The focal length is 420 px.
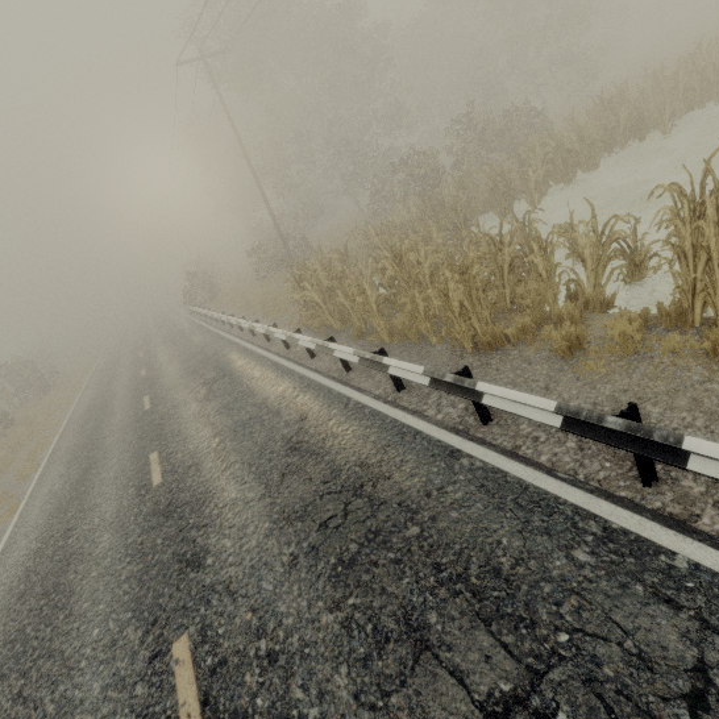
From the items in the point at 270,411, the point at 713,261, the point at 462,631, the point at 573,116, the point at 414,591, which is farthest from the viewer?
the point at 573,116

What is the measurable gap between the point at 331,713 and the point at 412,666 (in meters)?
0.68

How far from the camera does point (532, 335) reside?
6737 mm

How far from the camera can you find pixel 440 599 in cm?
355

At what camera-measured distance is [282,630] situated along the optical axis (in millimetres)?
4007

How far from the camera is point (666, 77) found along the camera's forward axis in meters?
13.9

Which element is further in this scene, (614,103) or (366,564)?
(614,103)

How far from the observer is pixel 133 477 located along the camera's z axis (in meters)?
8.94

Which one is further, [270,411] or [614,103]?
[614,103]

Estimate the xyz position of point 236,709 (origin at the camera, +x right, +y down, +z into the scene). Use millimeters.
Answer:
(-1004, 2859, 3572)

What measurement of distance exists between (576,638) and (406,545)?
165 cm

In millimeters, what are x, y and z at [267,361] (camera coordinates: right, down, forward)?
(-2547, 40, 11858)

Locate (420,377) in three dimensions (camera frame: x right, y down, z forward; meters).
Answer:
(0.84, 0.24, 5.74)

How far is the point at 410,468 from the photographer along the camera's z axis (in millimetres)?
5169

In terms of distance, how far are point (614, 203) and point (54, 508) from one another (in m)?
16.5

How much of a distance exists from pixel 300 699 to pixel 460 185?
52.9 ft

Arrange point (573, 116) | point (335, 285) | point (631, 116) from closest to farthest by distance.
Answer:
point (335, 285)
point (631, 116)
point (573, 116)

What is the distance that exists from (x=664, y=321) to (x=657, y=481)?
2655mm

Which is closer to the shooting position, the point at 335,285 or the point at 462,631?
the point at 462,631

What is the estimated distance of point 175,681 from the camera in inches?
161

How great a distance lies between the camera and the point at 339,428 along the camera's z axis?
6.78 metres

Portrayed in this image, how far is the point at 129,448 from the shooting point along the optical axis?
10711 millimetres
